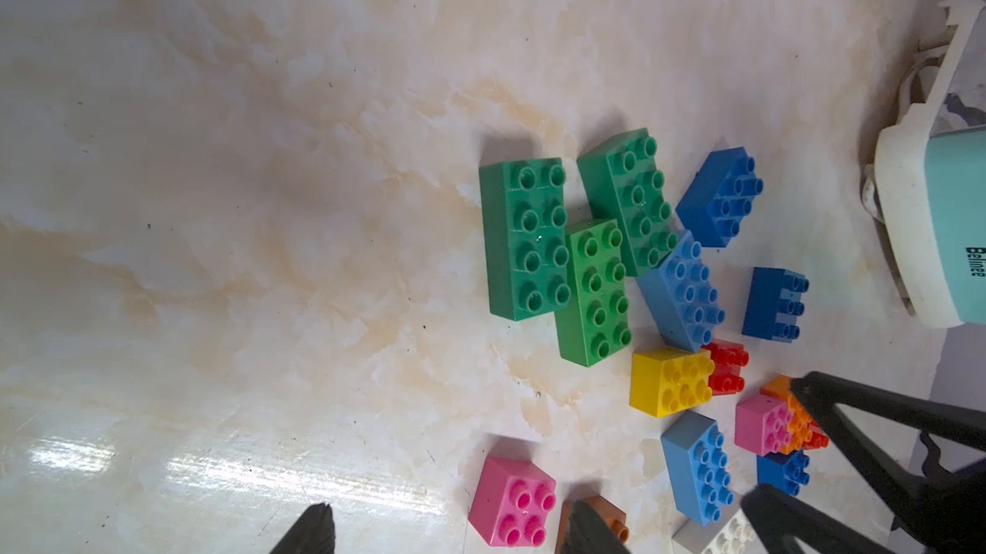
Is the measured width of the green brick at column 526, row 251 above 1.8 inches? No
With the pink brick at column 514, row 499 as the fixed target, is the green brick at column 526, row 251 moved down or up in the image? Down
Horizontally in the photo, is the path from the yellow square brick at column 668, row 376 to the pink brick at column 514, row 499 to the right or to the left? Left
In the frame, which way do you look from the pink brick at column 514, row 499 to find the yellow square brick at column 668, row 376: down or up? Up
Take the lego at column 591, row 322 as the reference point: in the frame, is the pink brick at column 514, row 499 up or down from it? Down
